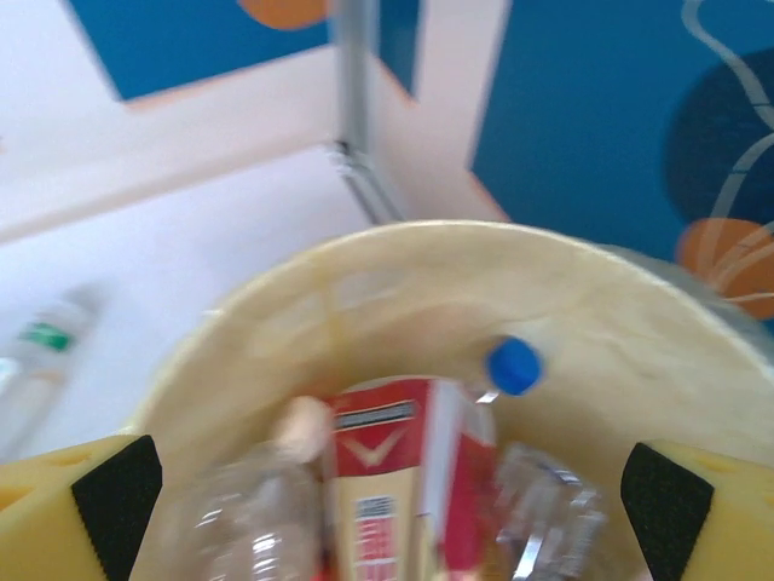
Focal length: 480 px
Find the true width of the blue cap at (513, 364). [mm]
32 millimetres

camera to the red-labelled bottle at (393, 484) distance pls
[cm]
18.1 centimetres

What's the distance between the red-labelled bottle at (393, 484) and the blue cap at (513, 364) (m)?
0.116 metres

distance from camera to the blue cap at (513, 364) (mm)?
268 millimetres

